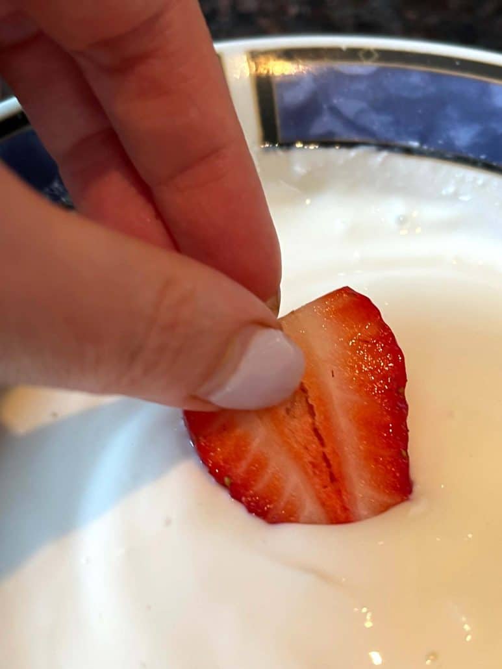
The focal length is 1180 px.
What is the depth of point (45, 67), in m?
0.16
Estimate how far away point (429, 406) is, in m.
0.16
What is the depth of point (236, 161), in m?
0.16
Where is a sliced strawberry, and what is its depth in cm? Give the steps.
Pixel: (321, 424)
Edge pixels: (261, 516), (384, 324)
Span in the image = √((384 − 261)² + (516 − 324)²) = 228 px
Real span ≈ 3.0 cm
Depth = focal length × real span / span in the image = 1180 × 3.0 / 228 = 15.5 cm
